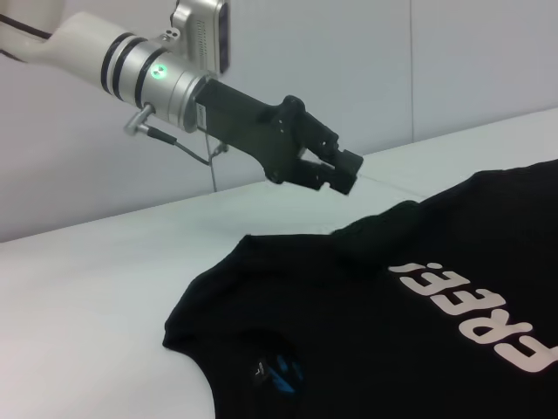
Please determine whether the spot at pixel column 26, row 97 is closer to the camera than the spot at pixel column 516, row 232. (Y/N)
N
how far the spot at pixel column 291, row 257 from the spot at pixel column 475, row 267
Reply in plain English.
16.9 cm
What's the range from the camera to the spot at pixel column 291, row 257? Reply in plain English.
51.7 cm.
Find the real distance, not the image one, between the spot at pixel column 149, row 109 and the spot at pixel column 516, row 232. Reply in plain English.
About 37.7 cm.
How much distance separates the camera from the spot at pixel column 198, row 358? Reply in plain English.
The camera is 38.3 cm from the spot at pixel column 198, row 358.
What's the distance to the spot at pixel column 479, row 210 from the camera position? Reply in plain English.
Its depth is about 59.7 cm.
I want to know how far the spot at pixel column 149, row 109 is from the camera. Reply in plain English.
47.5 cm or so.
Checking: how far is the spot at pixel column 475, row 267 from my camera right now? Reply in plain English.
The camera is 47.5 cm from the spot at pixel column 475, row 267.
